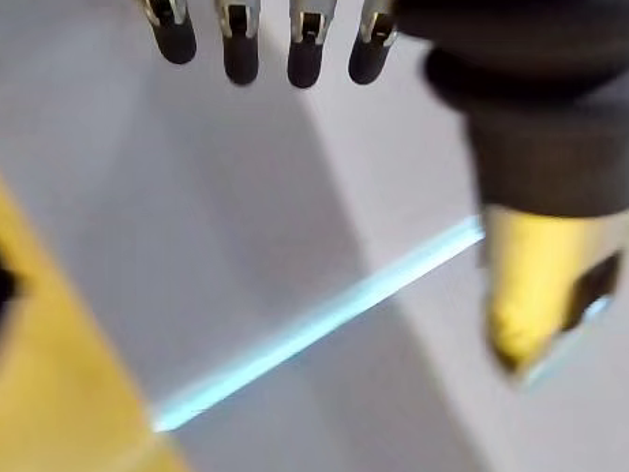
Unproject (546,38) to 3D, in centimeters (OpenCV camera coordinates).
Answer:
(4.2, -3.6, 8.2)

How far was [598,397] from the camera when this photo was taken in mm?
593

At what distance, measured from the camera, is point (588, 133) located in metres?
0.10

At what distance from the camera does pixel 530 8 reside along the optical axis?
80 mm

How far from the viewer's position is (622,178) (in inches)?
4.20

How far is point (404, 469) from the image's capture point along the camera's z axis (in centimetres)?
56.8

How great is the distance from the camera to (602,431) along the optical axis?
0.60 metres

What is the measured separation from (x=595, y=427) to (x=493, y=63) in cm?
66.7

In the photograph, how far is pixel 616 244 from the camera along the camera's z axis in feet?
0.43

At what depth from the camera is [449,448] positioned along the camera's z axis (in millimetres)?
566

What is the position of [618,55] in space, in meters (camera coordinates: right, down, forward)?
(0.055, -0.033, 0.083)

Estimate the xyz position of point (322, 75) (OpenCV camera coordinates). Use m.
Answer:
(0.008, -0.179, 0.474)

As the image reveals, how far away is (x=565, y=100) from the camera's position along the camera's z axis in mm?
93

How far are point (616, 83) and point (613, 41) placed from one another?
11 mm
